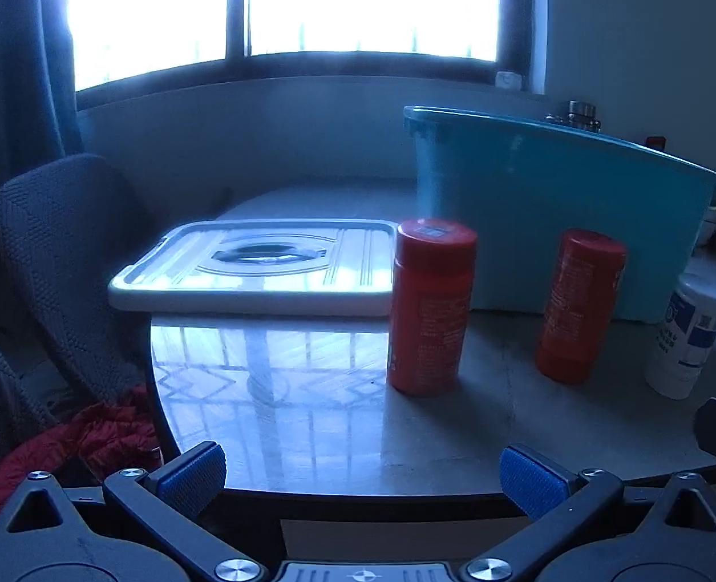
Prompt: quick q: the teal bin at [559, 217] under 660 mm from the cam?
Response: Yes

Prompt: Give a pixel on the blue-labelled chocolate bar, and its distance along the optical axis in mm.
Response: Not visible

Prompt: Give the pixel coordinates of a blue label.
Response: [684, 338]

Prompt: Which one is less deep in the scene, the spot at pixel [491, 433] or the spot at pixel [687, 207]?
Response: spot at pixel [491, 433]

